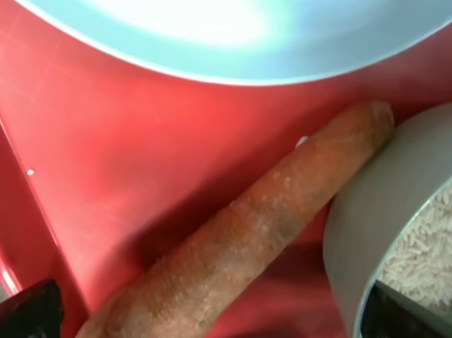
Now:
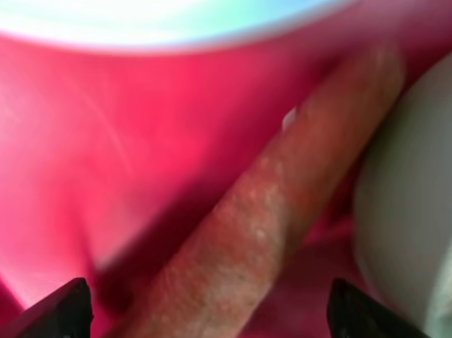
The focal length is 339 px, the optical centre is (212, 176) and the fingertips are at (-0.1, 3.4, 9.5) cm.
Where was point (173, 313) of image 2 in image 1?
[188, 276]
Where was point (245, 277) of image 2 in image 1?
[248, 258]
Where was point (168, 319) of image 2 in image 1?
[184, 280]
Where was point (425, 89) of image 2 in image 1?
[406, 130]
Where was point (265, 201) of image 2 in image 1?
[272, 205]
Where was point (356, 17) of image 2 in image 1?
[361, 77]
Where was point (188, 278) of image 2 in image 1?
[204, 252]
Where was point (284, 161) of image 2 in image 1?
[291, 177]
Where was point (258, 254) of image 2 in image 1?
[260, 243]
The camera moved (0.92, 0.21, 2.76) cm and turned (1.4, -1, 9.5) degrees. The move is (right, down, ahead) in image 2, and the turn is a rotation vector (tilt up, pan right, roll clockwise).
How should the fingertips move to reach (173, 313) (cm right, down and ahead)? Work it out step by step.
Match in image 1: (188, 276)
Lens distortion: small
Without the rotation = (188, 276) rotated by (-1.4, 1, -9.5) degrees = (211, 287)
Parallax in x = 211 - 173 = 38 px
Pixels from centre = 211 - 212 = -1 px
Depth = (focal length * move right - pixels from centre * move ahead) / parallax = (339 * 0.92 - (-1) * 2.76) / 38 = (311.88 - (-2.76)) / 38 = 314.64 / 38 = 8.3 cm
Right of the camera = (x - centre x) * depth / focal length = (173 - 212) * 8.3 / 339 = -1.0 cm
Down from the camera = (y - centre y) * depth / focal length = (313 - 176) * 8.3 / 339 = 3.4 cm
Offset = (right, down, depth) - fingertips = (-1.0, 3.4, 8.3) - (-0.1, 3.4, 9.5) = (-0.9, 0.0, -1.2) cm
Between the fingers? yes
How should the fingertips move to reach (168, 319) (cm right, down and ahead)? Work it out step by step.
Match in image 1: (184, 280)
Lens distortion: small
Without the rotation = (184, 280) rotated by (-1.4, 1, -9.5) degrees = (208, 292)
Parallax in x = 208 - 168 = 40 px
Pixels from centre = 208 - 212 = -4 px
Depth = (focal length * move right - pixels from centre * move ahead) / parallax = (339 * 0.92 - (-4) * 2.76) / 40 = (311.88 - (-11.04)) / 40 = 322.92 / 40 = 8.1 cm
Right of the camera = (x - centre x) * depth / focal length = (168 - 212) * 8.1 / 339 = -1.1 cm
Down from the camera = (y - centre y) * depth / focal length = (319 - 176) * 8.1 / 339 = 3.4 cm
Offset = (right, down, depth) - fingertips = (-1.1, 3.4, 8.1) - (-0.1, 3.4, 9.5) = (-1.0, 0.0, -1.4) cm
Between the fingers? yes
